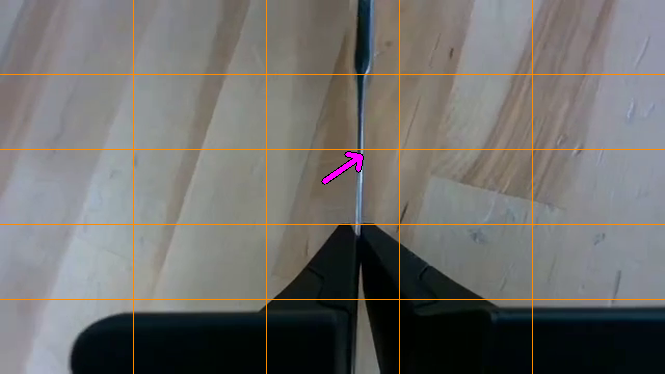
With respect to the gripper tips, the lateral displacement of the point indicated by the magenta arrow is 0.2 cm to the left.
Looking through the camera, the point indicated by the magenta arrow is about 9.8 cm away.
